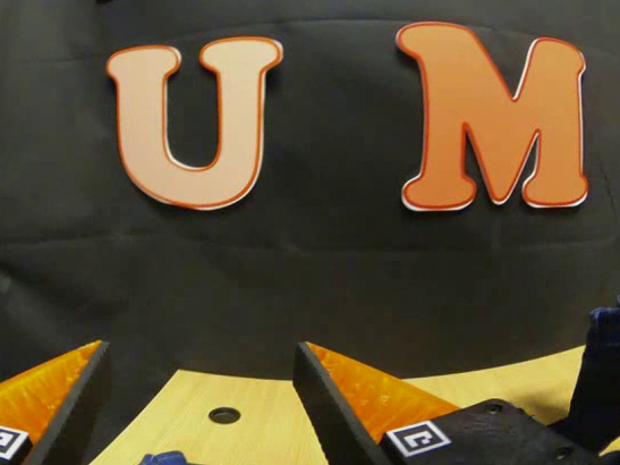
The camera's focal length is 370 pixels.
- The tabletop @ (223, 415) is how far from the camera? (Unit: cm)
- 58.7cm
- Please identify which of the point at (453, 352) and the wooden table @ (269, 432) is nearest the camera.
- The wooden table @ (269, 432)
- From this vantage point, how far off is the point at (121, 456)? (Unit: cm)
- 40.2cm
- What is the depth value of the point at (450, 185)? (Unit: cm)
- 55.1cm
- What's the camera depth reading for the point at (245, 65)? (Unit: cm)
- 50.3cm
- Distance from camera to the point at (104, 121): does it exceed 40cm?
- Yes
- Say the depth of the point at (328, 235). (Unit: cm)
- 58.7cm
